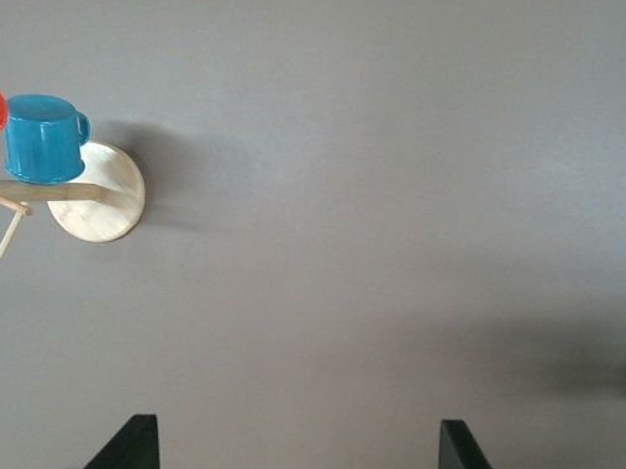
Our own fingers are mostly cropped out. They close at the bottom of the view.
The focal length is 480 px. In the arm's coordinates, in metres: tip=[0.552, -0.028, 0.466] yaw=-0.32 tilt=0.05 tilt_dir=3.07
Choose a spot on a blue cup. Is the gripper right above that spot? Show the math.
Blue cup: at (47, 131)
Going straight down, the gripper lands at: (339, 277)
Error right in the image ≈ -0.280 m
Error up in the image ≈ 0.168 m
Image right, in the arm's axes = (cos(yaw), sin(yaw)) = (cos(-0.32), sin(-0.32)) = (0.949, -0.315)
Image up, in the arm's axes = (-sin(yaw), cos(yaw)) = (0.315, 0.949)
Move = error right * image right + error up * image up = -0.280 * (0.949, -0.315) + 0.168 * (0.315, 0.949) = (-0.213, 0.248) m
Target = tip + move = (0.552, -0.028) + (-0.213, 0.248) = (0.339, 0.220) m
Distance to move = sqrt((-0.213)^2 + 0.248^2) = 0.327 m
Lined up (within 0.02 m)? 0.327 >= 0.02, so no
